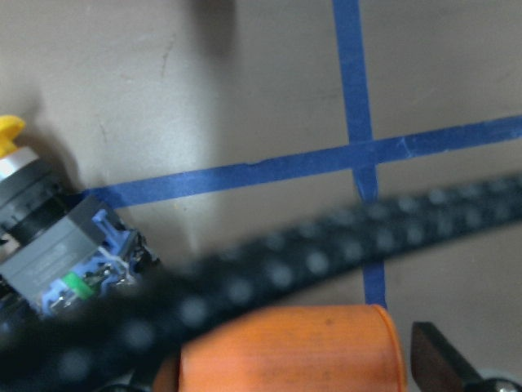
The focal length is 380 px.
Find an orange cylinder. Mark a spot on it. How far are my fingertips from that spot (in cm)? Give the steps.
Where the fingertips would meet: pixel (292, 333), depth ~ 16.0 cm
Orange cylinder: pixel (338, 349), depth ~ 13.6 cm
Forward = object depth - fingertip depth = 13.6 - 16.0 = -2.4 cm
Right of the fingertips ~ 1.4 cm
Down from the fingertips ~ -0.3 cm
Straight-line distance = sqrt(forward**2 + right**2 + down**2) = sqrt((-2.4)**2 + 1.4**2 + (-0.3)**2) = 2.8 cm
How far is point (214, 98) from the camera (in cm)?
14.7
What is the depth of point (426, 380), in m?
0.13
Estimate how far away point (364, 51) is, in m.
0.15
